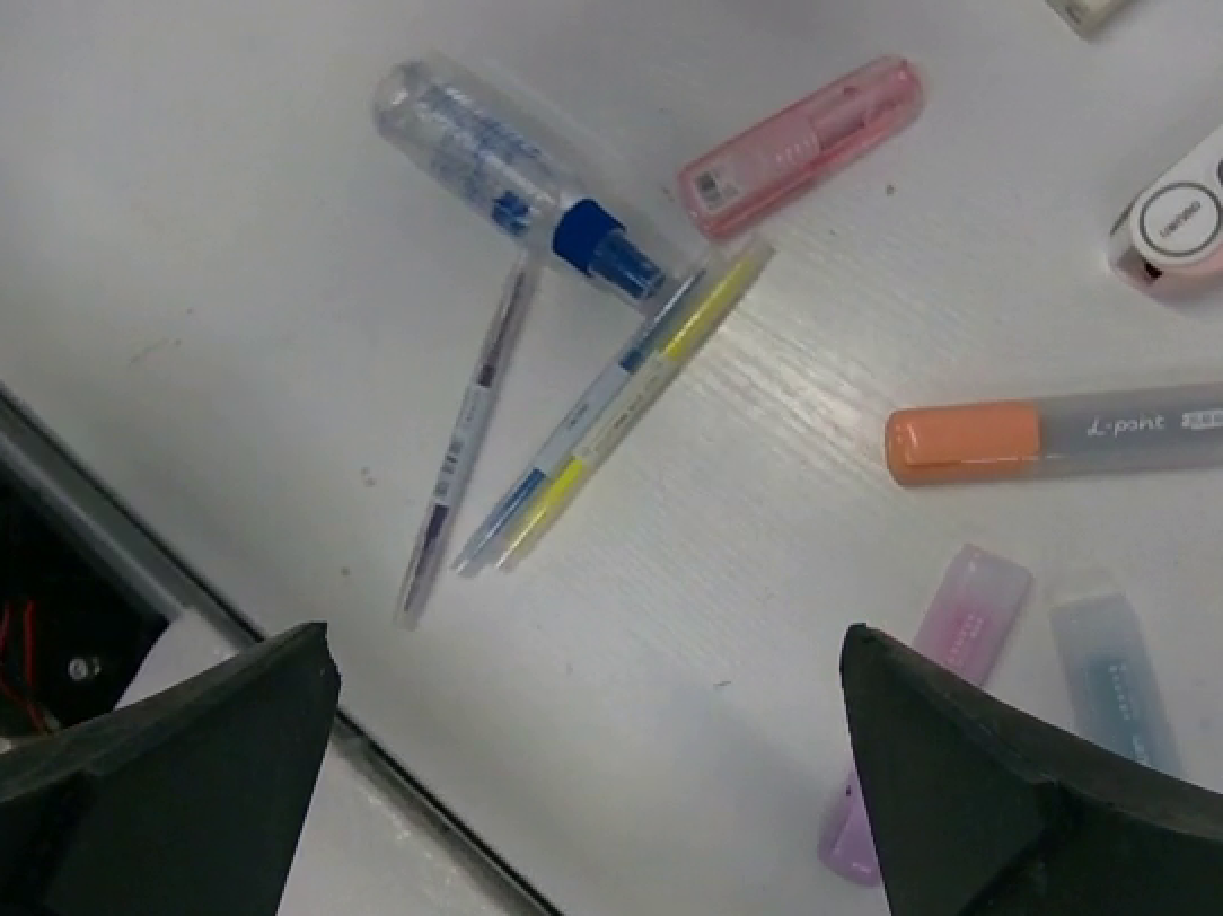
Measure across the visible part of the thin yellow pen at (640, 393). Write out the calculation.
True size ≈ 15.2 cm
Edge pixels: (498, 564), (766, 244)
Apparent size = sqrt((766 - 498)^2 + (564 - 244)^2) = 417 px
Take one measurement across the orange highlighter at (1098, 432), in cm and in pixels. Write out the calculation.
True size ≈ 2.3 cm
Edge pixels: (1095, 396), (1102, 470)
Apparent size = sqrt((1102 - 1095)^2 + (470 - 396)^2) = 74 px
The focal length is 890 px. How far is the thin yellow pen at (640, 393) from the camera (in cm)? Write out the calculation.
Depth = focal length * true size / apparent size = 890 * 15.2 / 417 = 32.4 cm
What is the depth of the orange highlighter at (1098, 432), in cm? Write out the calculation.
Depth = focal length * true size / apparent size = 890 * 2.3 / 74 = 27.7 cm
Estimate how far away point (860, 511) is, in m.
0.300
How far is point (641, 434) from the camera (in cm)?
32.3
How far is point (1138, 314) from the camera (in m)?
0.274
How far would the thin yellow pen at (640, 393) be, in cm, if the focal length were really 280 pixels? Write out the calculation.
Depth = focal length * true size / apparent size = 280 * 15.2 / 417 = 10.2 cm
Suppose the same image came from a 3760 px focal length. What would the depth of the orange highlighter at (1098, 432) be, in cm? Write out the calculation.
Depth = focal length * true size / apparent size = 3760 * 2.3 / 74 = 116.9 cm
